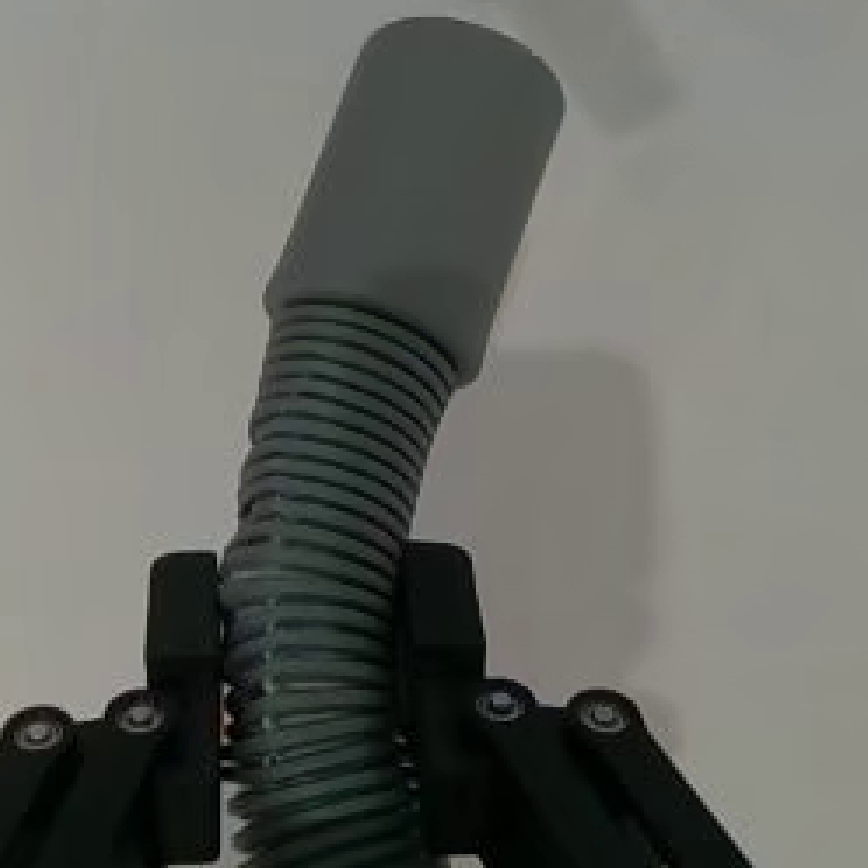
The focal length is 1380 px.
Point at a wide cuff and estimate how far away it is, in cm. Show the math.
Pixel: (421, 190)
Endpoints: (320, 153), (525, 224)
Apparent size = √((525 - 320)² + (224 - 153)²) = 217 px
Physical size ≈ 2.7 cm
Distance = focal length · physical size / apparent size = 1380 · 2.7 / 217 = 17.2 cm
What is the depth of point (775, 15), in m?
0.343
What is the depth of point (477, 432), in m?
0.288
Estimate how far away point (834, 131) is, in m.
0.330
